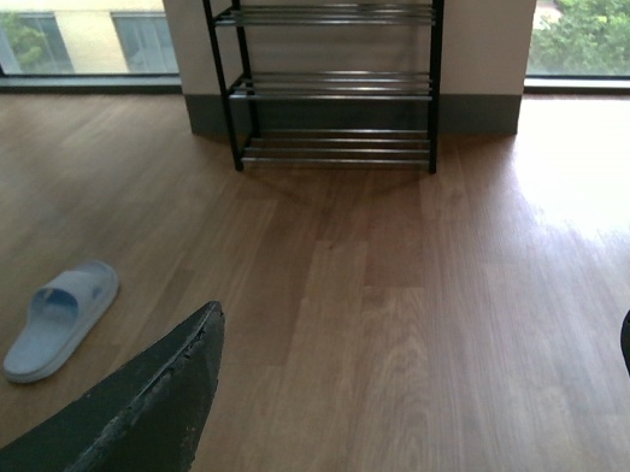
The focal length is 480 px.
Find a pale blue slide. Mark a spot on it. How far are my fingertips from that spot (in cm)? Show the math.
Where the fingertips would meet: at (422, 319), depth ~ 10.0 cm
Pale blue slide: at (60, 319), depth ~ 76.2 cm
Forward = object depth - fingertip depth = 76.2 - 10.0 = 66.2 cm
Right of the fingertips ~ -52.7 cm
Down from the fingertips ~ 15.1 cm
Total distance = sqrt(forward**2 + right**2 + down**2) = sqrt(66.2**2 + (-52.7)**2 + 15.1**2) = 86.0 cm
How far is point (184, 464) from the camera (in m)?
0.083
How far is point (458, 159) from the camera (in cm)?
126.1
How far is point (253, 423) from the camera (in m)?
0.634
